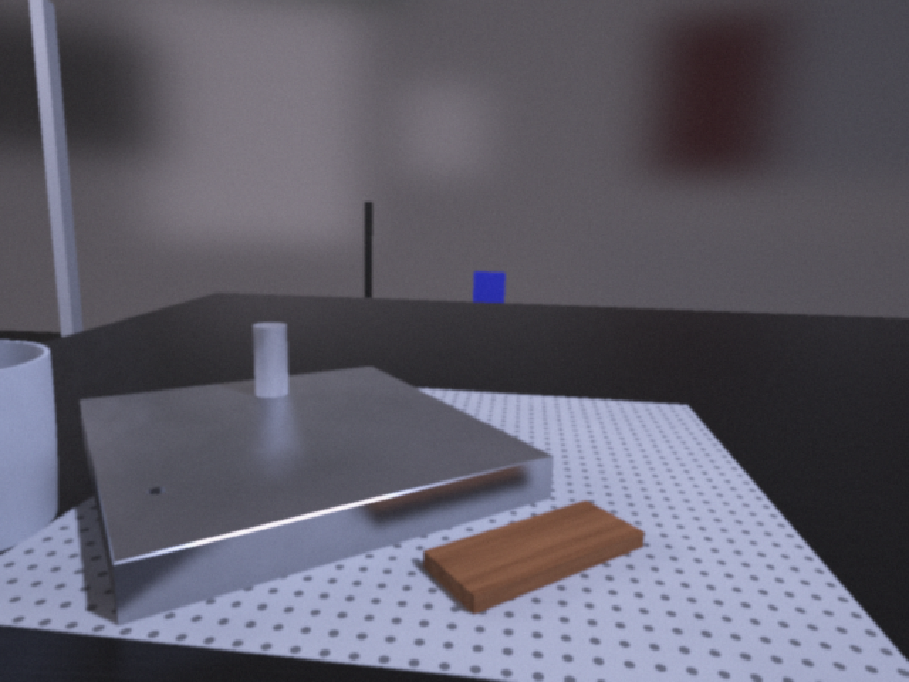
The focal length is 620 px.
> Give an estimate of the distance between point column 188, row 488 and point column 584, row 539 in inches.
6
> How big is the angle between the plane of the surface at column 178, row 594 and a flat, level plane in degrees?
90
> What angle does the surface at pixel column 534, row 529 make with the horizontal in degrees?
0
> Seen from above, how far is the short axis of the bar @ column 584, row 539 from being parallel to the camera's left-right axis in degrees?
56
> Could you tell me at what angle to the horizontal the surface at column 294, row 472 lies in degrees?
0
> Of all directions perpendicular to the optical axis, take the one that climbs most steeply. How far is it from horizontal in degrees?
79
